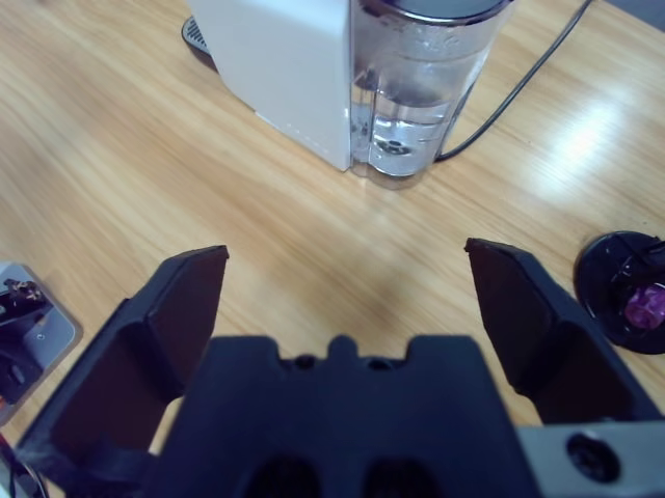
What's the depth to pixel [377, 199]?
30.8cm
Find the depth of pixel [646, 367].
25.5cm
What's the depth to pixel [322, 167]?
32.0cm
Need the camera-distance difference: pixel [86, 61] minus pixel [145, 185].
5.4cm
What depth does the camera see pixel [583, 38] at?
36.6cm
